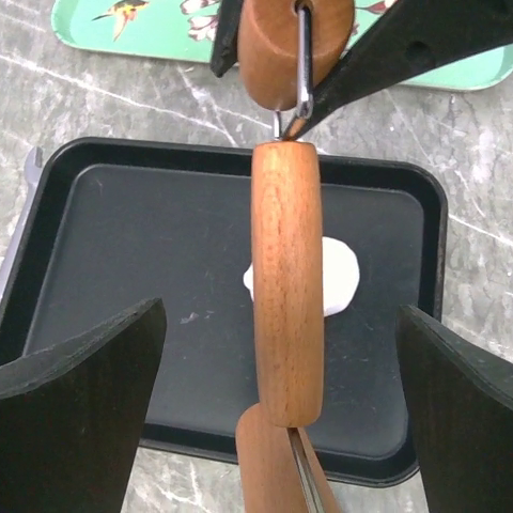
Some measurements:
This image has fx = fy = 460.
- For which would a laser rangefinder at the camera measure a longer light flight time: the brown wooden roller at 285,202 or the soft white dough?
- the soft white dough
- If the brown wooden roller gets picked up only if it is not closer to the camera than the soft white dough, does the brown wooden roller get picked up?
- no
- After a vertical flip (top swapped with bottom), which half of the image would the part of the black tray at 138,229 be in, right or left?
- left
